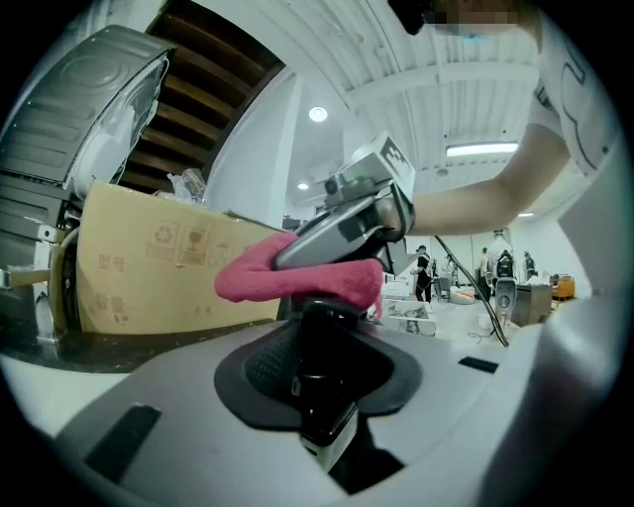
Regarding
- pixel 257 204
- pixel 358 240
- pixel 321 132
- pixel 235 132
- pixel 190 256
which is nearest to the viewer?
pixel 358 240

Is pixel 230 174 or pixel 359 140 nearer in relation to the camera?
pixel 230 174

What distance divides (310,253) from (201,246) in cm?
26.8

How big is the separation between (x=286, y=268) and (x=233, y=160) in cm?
158.1

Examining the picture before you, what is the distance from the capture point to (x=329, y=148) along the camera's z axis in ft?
7.565

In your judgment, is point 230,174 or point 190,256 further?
point 230,174

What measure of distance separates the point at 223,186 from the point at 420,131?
8.665ft

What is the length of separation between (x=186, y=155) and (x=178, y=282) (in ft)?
5.804

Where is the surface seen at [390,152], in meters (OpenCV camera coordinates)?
(0.080, -0.099, 0.131)

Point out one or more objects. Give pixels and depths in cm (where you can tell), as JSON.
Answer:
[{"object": "pink cloth", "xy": [296, 279], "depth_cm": 9.6}, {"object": "black soap dispenser", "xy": [320, 381]}]

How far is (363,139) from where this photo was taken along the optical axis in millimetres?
1415

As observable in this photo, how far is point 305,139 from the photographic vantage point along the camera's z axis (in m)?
2.127

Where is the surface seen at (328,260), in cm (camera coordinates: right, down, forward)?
(1.1, 1.0, 11.8)

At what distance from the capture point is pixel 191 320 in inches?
9.71

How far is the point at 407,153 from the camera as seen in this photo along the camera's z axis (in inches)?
80.63

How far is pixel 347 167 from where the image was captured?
0.509 ft

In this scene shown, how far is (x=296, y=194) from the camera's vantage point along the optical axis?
11.830ft

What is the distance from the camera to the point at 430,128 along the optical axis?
1.437 metres
